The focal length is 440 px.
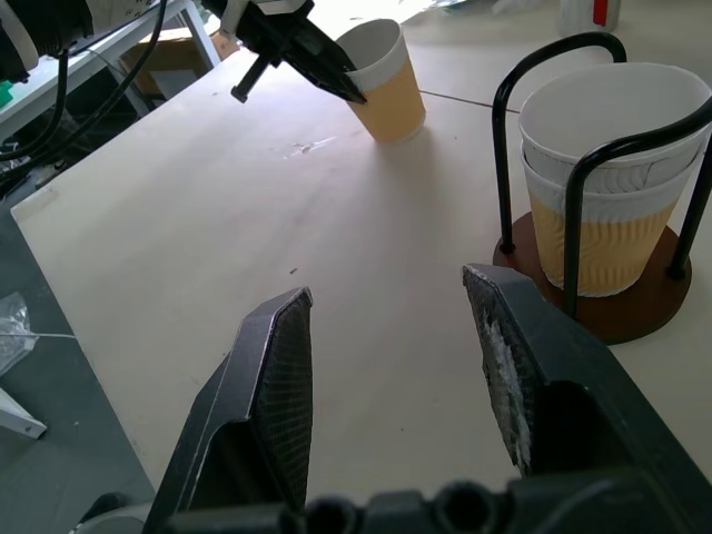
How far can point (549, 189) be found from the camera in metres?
0.19

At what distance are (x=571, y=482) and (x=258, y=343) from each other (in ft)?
0.17

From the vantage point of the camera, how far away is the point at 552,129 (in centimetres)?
19.5

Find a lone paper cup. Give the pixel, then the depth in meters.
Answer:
(384,79), 0.354 meters

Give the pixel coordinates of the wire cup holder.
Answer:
[623,306]

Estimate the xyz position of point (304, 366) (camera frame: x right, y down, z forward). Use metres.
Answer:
(-0.010, 0.021, 0.090)

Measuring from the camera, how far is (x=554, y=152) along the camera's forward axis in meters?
0.17

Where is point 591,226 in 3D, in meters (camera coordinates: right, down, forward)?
(0.107, -0.018, 0.194)

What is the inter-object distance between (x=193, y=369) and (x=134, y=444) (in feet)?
0.20

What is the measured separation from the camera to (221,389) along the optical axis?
6.8 centimetres

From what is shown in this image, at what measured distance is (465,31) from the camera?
0.49 metres

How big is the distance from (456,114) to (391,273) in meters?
0.19

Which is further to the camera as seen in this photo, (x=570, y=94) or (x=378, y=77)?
(x=378, y=77)

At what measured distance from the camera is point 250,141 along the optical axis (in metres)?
0.50

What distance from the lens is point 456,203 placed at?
329mm

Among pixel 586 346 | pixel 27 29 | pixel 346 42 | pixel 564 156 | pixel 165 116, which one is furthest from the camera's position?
pixel 165 116

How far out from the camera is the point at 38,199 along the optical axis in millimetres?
587

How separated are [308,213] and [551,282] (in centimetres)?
20.7

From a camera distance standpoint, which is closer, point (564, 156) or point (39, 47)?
point (564, 156)
